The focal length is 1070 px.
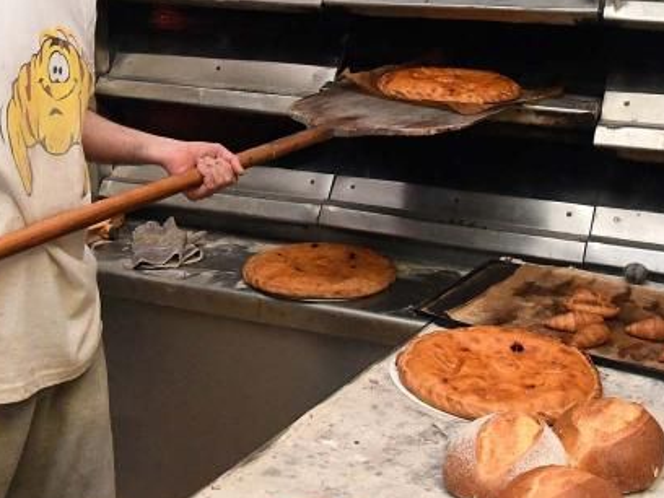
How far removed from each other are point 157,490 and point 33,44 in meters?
1.37

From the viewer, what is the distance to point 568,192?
8.74ft

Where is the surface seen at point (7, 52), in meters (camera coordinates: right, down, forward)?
(-0.55, -0.34, 1.81)

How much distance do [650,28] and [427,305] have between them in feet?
2.62

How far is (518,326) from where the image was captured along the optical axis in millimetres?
2210

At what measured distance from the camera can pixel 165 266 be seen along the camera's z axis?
2.72 metres

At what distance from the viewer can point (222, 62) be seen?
9.50 ft

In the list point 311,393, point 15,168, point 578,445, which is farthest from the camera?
point 311,393

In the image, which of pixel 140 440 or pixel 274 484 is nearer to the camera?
pixel 274 484

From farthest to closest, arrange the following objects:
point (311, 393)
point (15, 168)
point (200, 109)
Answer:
point (200, 109) → point (311, 393) → point (15, 168)

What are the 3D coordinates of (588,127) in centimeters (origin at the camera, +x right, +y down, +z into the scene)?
(61, -29, 251)

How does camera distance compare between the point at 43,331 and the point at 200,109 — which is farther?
the point at 200,109

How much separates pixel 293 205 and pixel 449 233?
0.44m

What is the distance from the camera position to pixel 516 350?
2.04 m

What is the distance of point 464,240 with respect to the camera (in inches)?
106

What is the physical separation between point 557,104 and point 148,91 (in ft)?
3.61

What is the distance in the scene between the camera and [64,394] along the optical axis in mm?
2070

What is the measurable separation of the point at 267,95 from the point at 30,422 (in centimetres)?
109

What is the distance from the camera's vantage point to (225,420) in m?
2.67

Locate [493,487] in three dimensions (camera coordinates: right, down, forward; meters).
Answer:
(0.22, 0.32, 1.49)

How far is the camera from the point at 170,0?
278cm

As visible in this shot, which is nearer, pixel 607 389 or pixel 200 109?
pixel 607 389

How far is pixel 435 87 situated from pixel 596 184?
20.0 inches
